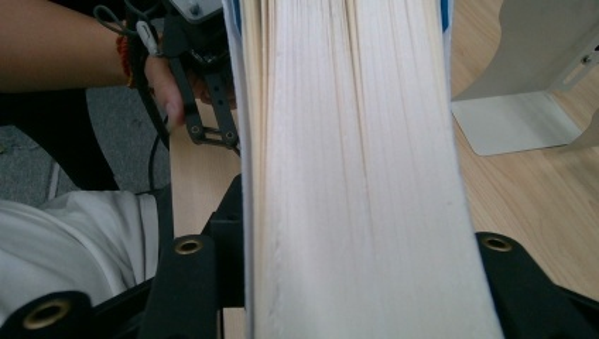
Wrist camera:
Let me know the depth of pixel (338,239). [cm] No need to be exact. Number only. 6
What is the distance between the camera and the page block located at (353,175) in cm? No need to be exact. Number only. 7
Compute the depth of pixel (216,76) in camera coordinates. [cm] No need to be exact. Number only. 21
What is the Euclidean distance between the page block located at (353,175) and pixel (216,76) in cm? No need to be exact. Number only. 17
Estimate the camera's range to pixel (20,297). [cm] No need to be exact. Number only. 26
Check whether pixel (537,225) lies at a greater depth than pixel (45,199). Answer yes or no. No.
